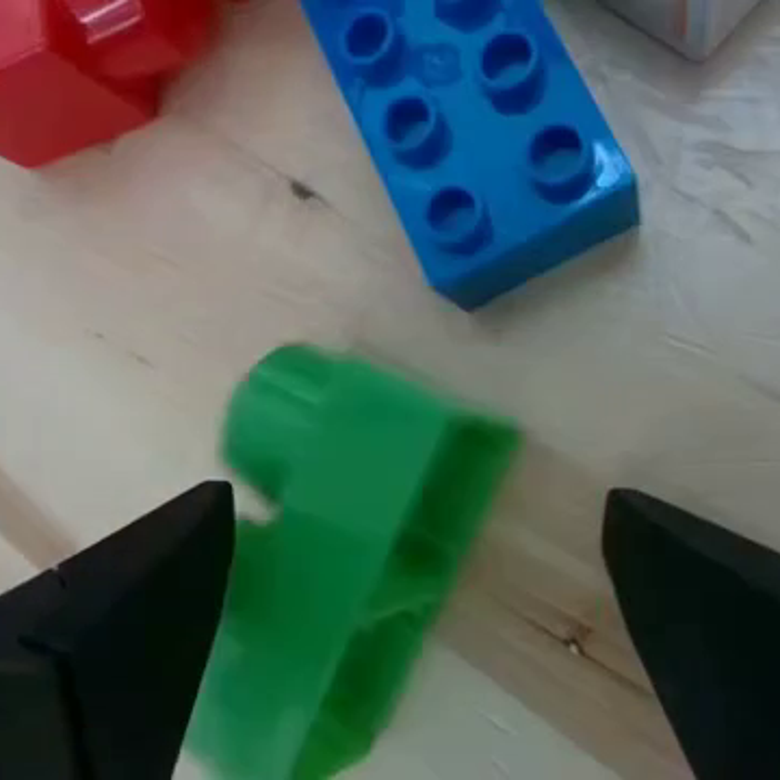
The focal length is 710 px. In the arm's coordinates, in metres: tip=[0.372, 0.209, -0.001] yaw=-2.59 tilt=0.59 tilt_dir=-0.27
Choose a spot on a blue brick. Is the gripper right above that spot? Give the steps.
Blue brick: at (510, 180)
Spot straight below the gripper: (422, 514)
Error right in the image ≈ 0.016 m
Error up in the image ≈ 0.049 m
Image right, in the arm's axes = (cos(yaw), sin(yaw)) = (cos(-2.59), sin(-2.59)) = (-0.852, -0.524)
Image up, in the arm's axes = (-sin(yaw), cos(yaw)) = (0.524, -0.852)
Move = error right × image right + error up × image up = 0.016 × (-0.852, -0.524) + 0.049 × (0.524, -0.852) = (0.012, -0.050) m
Target = tip + move = (0.372, 0.209) + (0.012, -0.050) = (0.384, 0.159) m
Length of the move = √(0.012² + (-0.050)²) = 0.051 m
Lined up (within 0.02 m)? 0.051 ≥ 0.02, so no
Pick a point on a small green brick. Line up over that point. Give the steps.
Small green brick: at (375, 462)
Spot straight below the gripper: (422, 514)
Error right in the image ≈ -0.003 m
Error up in the image ≈ 0.009 m
Image right, in the arm's axes = (cos(yaw), sin(yaw)) = (cos(-2.59), sin(-2.59)) = (-0.852, -0.524)
Image up, in the arm's axes = (-sin(yaw), cos(yaw)) = (0.524, -0.852)
Move = error right × image right + error up × image up = -0.003 × (-0.852, -0.524) + 0.009 × (0.524, -0.852) = (0.007, -0.006) m
Target = tip + move = (0.372, 0.209) + (0.007, -0.006) = (0.379, 0.203) m
Length of the move = √(0.007² + (-0.006)²) = 0.009 m
Lined up before the move (within 0.02 m)? 0.009 < 0.02, so yes
